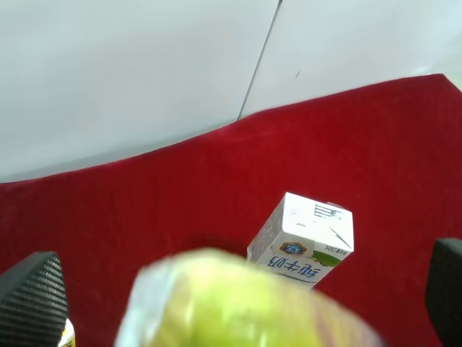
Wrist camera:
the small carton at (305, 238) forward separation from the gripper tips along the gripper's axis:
8 in.
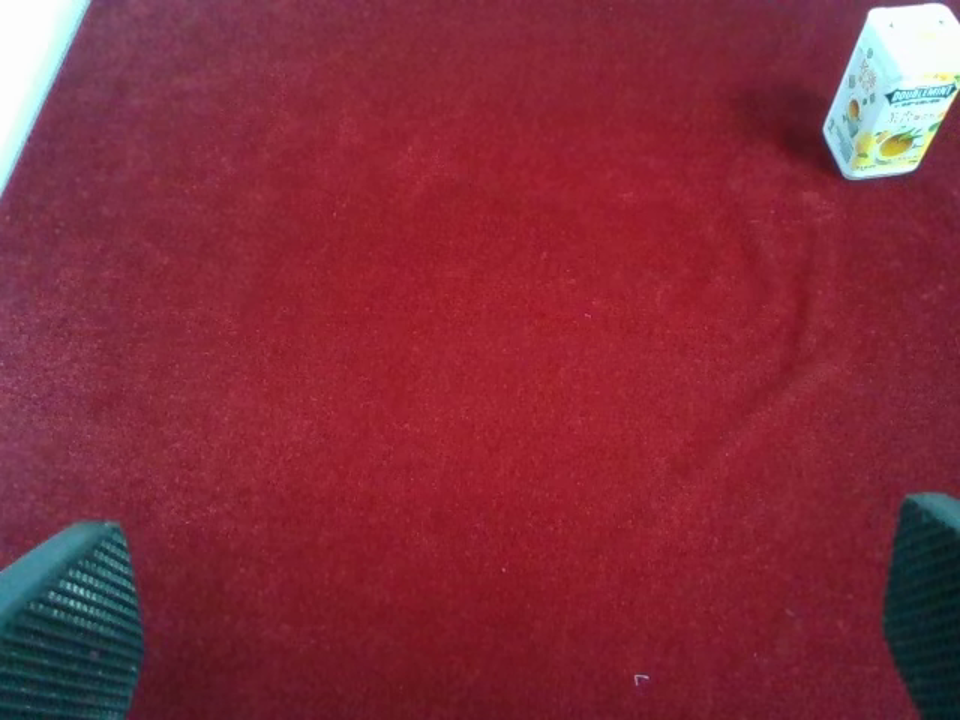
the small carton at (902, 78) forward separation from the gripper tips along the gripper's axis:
14 in.
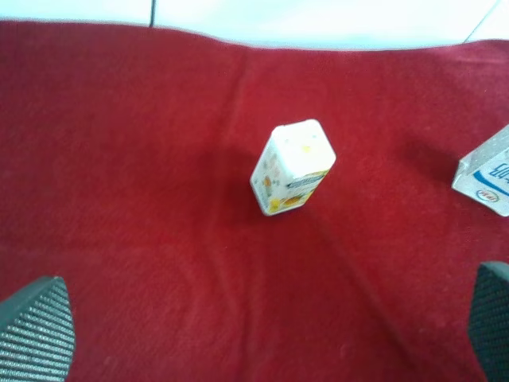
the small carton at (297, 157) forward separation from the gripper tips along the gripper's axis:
10 in.
